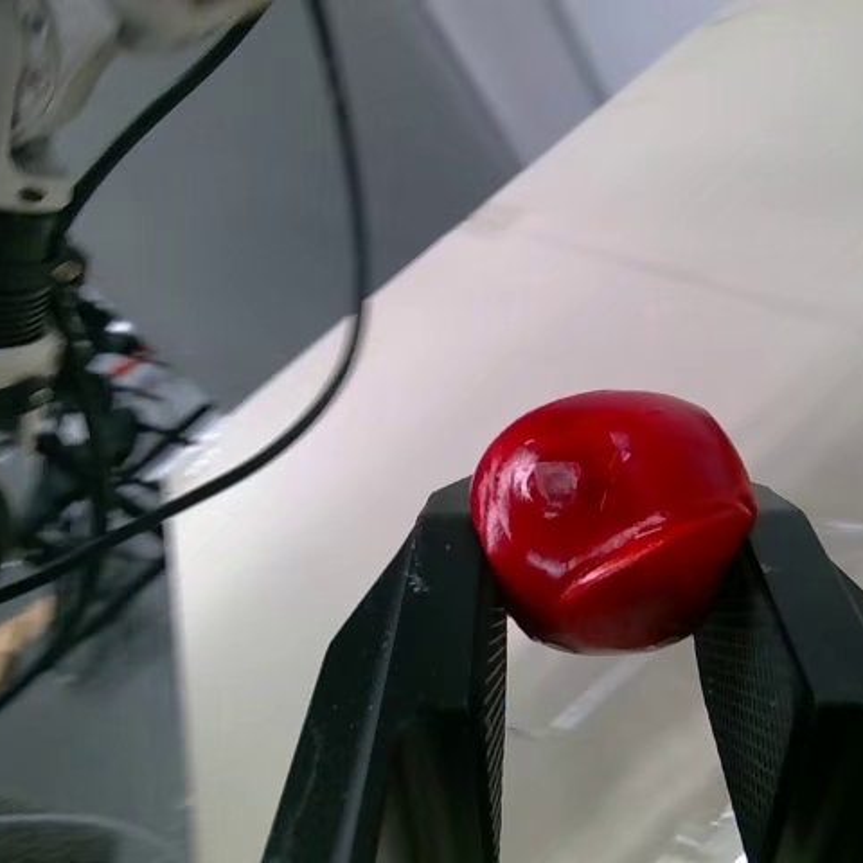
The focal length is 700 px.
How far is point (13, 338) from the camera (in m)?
0.206
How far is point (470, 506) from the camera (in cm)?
7.6
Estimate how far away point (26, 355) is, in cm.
21.1
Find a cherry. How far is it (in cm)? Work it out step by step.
Pixel: (610, 518)
Edges: (494, 575), (742, 463)
Apparent size = √((742 − 494)² + (575 − 463)²) = 272 px
Real size ≈ 2.8 cm
Depth = focal length × real size / apparent size = 700 × 2.8 / 272 = 7.2 cm
